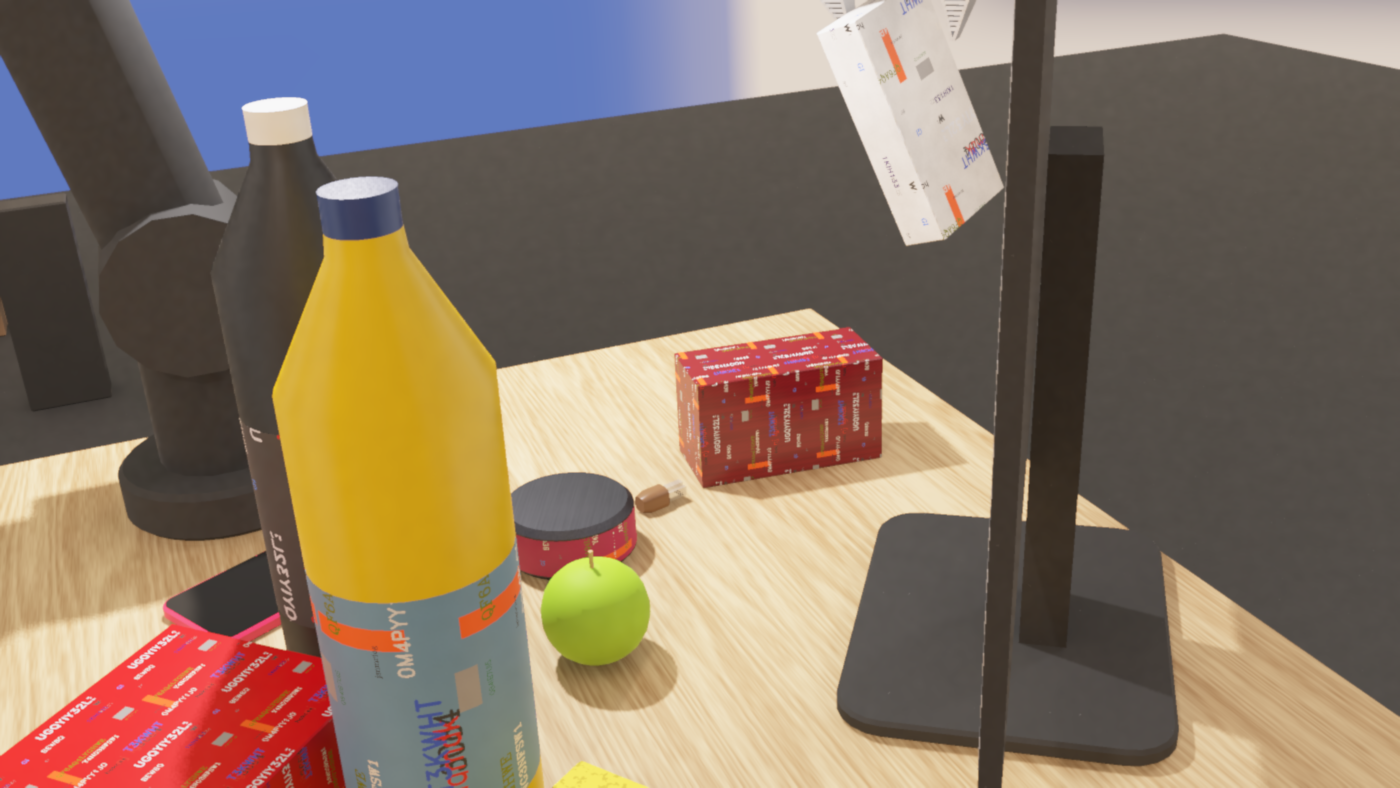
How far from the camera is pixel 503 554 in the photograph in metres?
0.569

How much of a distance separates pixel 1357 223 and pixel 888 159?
324.3 cm

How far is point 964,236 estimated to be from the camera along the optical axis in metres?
3.861

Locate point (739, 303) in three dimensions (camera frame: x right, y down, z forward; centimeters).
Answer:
(9.9, -22.7, 345.7)

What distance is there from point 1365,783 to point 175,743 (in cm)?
55.3

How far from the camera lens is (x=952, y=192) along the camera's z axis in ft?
3.491

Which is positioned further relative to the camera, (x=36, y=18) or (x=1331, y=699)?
(x=36, y=18)

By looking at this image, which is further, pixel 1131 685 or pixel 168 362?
pixel 168 362

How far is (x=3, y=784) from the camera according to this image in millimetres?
606

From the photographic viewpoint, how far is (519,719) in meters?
0.600

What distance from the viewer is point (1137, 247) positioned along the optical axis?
3.710m

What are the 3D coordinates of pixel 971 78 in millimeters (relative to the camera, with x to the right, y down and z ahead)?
(1132, -1316, 5757)

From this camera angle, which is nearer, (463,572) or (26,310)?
(463,572)

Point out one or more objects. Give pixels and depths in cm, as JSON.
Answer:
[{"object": "plug", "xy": [659, 496], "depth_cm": 91.5}, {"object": "bottle", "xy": [405, 514], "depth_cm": 52.9}]

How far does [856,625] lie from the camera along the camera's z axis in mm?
771

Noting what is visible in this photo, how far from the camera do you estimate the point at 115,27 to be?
2.655ft

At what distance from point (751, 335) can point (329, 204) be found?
0.713 metres

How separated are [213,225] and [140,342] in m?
0.087
